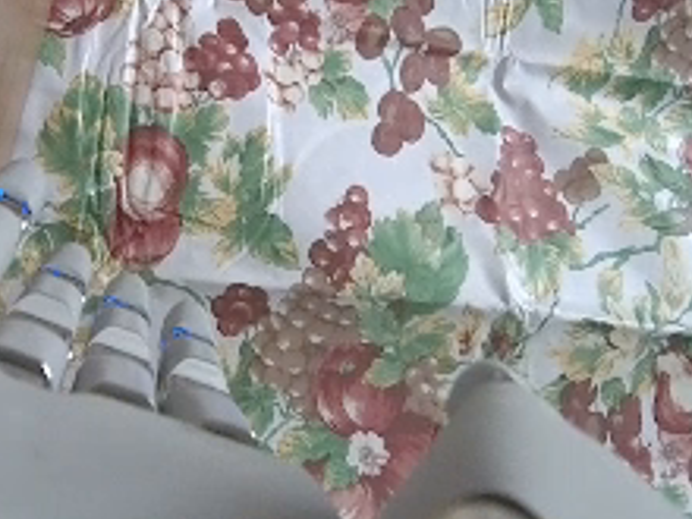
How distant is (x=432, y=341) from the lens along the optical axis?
0.557 metres

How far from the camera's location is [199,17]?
517 mm

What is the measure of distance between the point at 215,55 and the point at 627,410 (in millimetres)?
417

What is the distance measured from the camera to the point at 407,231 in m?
0.544

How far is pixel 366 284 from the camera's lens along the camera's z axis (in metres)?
0.528

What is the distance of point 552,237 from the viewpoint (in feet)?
1.930

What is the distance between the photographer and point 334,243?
523 millimetres

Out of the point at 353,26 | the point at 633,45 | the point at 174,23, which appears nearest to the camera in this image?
the point at 174,23

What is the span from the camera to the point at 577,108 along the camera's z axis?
0.621 m

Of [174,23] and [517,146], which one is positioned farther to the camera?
[517,146]

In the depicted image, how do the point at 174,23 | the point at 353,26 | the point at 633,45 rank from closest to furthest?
the point at 174,23 < the point at 353,26 < the point at 633,45

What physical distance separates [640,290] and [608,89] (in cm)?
15.8

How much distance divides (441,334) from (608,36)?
0.892 feet

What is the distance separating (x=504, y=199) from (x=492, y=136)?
2.00 inches

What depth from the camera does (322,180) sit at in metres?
0.530

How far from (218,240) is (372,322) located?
0.429 ft

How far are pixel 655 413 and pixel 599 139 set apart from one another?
0.208 meters

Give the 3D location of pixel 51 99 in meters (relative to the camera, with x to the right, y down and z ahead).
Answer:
(-0.217, -0.109, 0.477)

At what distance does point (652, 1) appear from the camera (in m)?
0.609

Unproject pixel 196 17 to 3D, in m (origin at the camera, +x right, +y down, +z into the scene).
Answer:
(-0.117, -0.173, 0.516)

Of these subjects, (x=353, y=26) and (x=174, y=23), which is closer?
(x=174, y=23)

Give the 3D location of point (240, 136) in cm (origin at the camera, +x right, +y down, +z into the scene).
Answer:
(-8.1, -8.6, 51.4)
